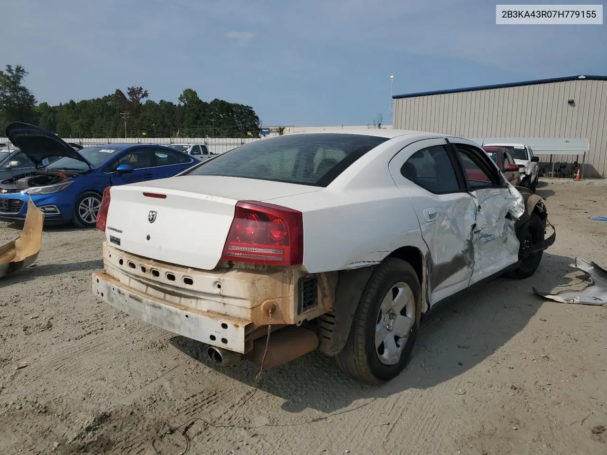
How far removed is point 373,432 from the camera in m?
2.61

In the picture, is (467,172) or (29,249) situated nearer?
(467,172)

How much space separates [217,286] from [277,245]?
0.40 m

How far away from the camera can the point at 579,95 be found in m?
24.1

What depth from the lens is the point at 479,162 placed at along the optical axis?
4.62 m

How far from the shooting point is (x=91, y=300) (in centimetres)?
464

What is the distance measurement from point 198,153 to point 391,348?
2281 centimetres

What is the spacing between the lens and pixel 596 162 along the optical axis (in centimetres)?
2423

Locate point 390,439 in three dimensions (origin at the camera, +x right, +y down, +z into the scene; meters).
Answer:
(0.48, 1.17, 2.56)

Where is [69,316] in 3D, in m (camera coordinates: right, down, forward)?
(-2.12, 0.81, 4.20)

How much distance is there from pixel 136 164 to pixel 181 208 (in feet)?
24.9

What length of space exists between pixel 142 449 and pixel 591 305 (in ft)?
14.3

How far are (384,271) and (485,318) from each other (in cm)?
196

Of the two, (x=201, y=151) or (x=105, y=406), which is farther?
(x=201, y=151)

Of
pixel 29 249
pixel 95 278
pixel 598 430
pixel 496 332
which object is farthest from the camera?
pixel 29 249

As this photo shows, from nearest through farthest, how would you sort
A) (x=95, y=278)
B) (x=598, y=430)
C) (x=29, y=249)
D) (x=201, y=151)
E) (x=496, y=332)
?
(x=598, y=430), (x=95, y=278), (x=496, y=332), (x=29, y=249), (x=201, y=151)

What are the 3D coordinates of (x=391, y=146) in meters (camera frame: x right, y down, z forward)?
(0.63, -0.58, 3.31)

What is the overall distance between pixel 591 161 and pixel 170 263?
2704 centimetres

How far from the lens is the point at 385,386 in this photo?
309 centimetres

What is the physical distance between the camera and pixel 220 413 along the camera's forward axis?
2.76 metres

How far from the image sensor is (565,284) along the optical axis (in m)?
5.41

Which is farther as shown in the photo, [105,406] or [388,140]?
[388,140]

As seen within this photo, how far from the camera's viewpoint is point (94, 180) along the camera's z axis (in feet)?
28.7
